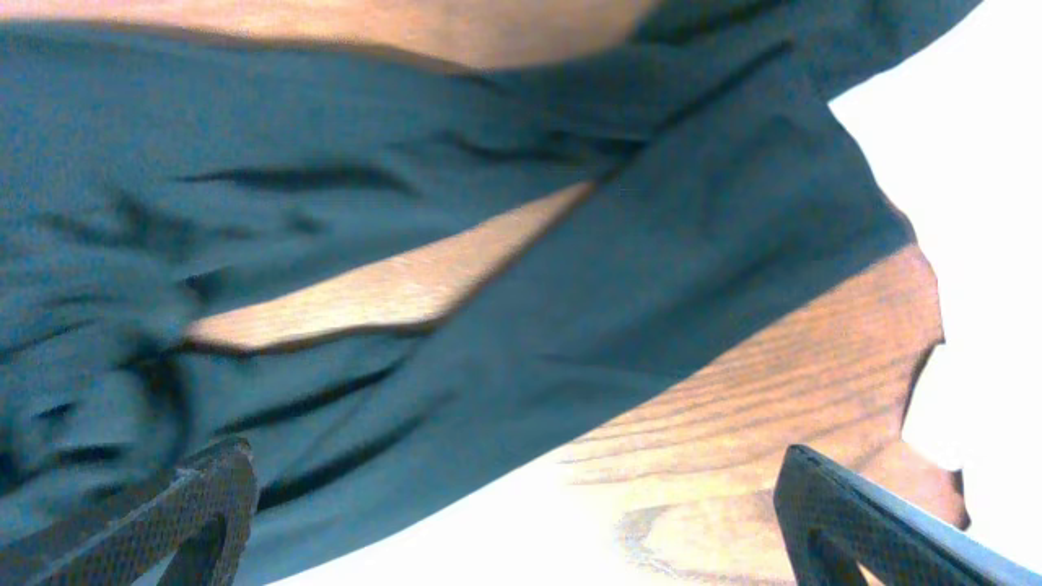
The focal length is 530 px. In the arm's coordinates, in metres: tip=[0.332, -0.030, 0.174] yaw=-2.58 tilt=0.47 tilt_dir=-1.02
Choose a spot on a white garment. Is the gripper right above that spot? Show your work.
White garment: pixel (941, 119)
Going straight down, the gripper lands at: (515, 371)
Gap right in the picture: about 0.224 m
Gap up in the picture: about 0.134 m
Picture right, in the arm's axes = (cos(yaw), sin(yaw)) = (cos(-2.58), sin(-2.58)) = (-0.846, -0.533)
Picture up, in the arm's axes = (-sin(yaw), cos(yaw)) = (0.533, -0.846)
Move = gap right * picture right + gap up * picture up = 0.224 * (-0.846, -0.533) + 0.134 * (0.533, -0.846) = (-0.118, -0.233) m
New position = tip + move = (0.332, -0.030) + (-0.118, -0.233) = (0.214, -0.263) m
Distance to move = sqrt((-0.118)^2 + (-0.233)^2) = 0.261 m
Lined up (within 0.02 m)? 0.261 >= 0.02, so no
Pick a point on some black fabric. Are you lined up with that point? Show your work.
Black fabric: pixel (225, 170)
Going straight down, the gripper lands at: (515, 371)
Gap right in the picture: about -0.155 m
Gap up in the picture: about 0.106 m
Picture right, in the arm's axes = (cos(yaw), sin(yaw)) = (cos(-2.58), sin(-2.58)) = (-0.846, -0.533)
Picture up, in the arm's axes = (-sin(yaw), cos(yaw)) = (0.533, -0.846)
Move = gap right * picture right + gap up * picture up = -0.155 * (-0.846, -0.533) + 0.106 * (0.533, -0.846) = (0.188, -0.007) m
New position = tip + move = (0.332, -0.030) + (0.188, -0.007) = (0.520, -0.037) m
Distance to move = sqrt(0.188^2 + (-0.007)^2) = 0.188 m
Lined up (within 0.02 m)? 0.188 >= 0.02, so no
